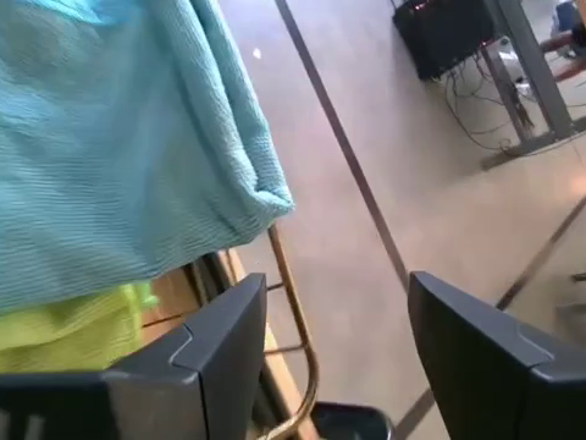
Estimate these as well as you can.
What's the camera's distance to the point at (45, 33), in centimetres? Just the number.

17.3

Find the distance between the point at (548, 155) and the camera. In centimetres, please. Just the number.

309.6

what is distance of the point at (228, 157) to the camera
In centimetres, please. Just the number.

16.6

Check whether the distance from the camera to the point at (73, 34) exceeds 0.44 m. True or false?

false

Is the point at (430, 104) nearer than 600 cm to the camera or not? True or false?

true

